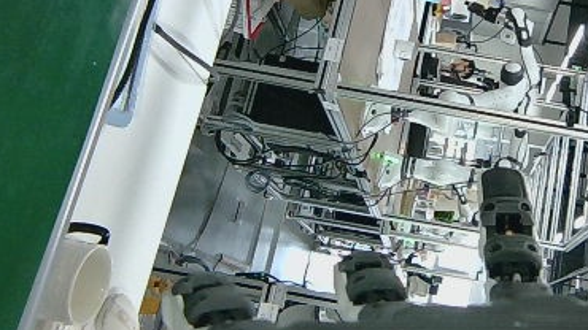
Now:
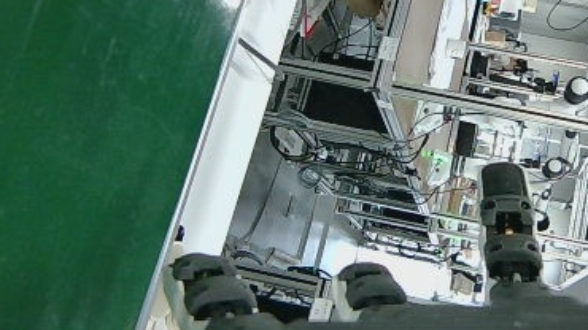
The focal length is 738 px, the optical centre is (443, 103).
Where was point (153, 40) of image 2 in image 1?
[35, 28]
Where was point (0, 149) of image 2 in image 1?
out of view
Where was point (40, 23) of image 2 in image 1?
out of view
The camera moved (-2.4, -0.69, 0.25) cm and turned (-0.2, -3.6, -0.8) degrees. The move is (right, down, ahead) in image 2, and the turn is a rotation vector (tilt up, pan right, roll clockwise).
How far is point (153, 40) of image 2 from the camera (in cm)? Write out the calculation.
Match in image 1: (35, 28)
Lens distortion: small
Corrected for the turn = (35, 28) rotated by (0.2, 3.6, 0.8) degrees = (95, 23)
Disparity in x = 95 − 153 = -58 px
Pixels from centre = 95 − 443 = -348 px
Depth = (focal length × move right − pixels from centre × move ahead) ÷ disparity = (738 × (-2.4) − (-348) × 0.25) ÷ (-58) = (-1771.2 − (-87)) ÷ (-58) = -1684.2 ÷ (-58) = 29.0 cm
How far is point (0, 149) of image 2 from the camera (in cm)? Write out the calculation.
Match in image 1: out of view, so can't triangulate
Depth by eye ≈ 20.4 cm
